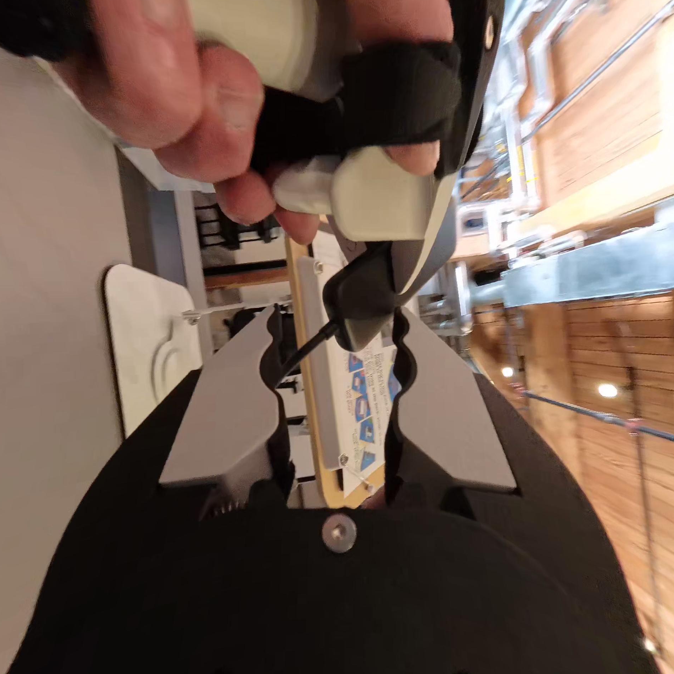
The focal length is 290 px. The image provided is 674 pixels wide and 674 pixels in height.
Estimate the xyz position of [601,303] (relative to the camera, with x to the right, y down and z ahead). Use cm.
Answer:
(230.9, -29.9, 249.5)

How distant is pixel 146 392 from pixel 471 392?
0.286 m

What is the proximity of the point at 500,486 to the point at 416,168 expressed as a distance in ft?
0.314

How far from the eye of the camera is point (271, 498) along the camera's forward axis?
0.058 meters

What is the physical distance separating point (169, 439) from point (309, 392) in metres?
0.218

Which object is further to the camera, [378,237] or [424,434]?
[378,237]

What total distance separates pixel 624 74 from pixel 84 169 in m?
3.498

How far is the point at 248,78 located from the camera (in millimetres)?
71

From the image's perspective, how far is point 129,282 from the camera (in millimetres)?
265

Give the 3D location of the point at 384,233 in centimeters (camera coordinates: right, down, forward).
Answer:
(1.8, -3.9, 10.7)

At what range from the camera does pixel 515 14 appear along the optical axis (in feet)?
7.204

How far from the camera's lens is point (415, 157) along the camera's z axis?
93 mm

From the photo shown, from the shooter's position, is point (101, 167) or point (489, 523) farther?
point (101, 167)

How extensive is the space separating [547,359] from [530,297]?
1053 millimetres

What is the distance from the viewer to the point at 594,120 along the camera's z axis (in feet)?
7.752

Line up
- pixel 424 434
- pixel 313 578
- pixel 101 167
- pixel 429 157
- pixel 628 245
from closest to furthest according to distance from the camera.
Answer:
pixel 313 578 → pixel 424 434 → pixel 429 157 → pixel 101 167 → pixel 628 245

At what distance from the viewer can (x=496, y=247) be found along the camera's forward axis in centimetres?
244.8

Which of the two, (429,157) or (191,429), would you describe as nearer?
(191,429)

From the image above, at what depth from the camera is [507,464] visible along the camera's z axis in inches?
2.56

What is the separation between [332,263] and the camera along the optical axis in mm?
310

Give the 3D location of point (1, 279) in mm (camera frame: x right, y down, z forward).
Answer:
(-185, -32, 158)

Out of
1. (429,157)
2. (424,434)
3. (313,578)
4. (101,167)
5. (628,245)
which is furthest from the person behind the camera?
(628,245)

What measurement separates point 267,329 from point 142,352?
22.3cm
